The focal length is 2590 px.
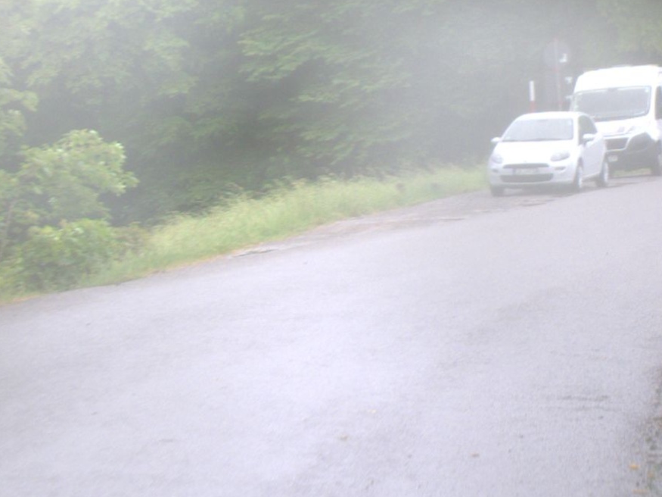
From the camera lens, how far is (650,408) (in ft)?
49.5

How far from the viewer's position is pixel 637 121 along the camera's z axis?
184ft

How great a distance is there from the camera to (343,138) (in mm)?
77807

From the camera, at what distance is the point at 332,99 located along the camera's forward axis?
79.3 meters
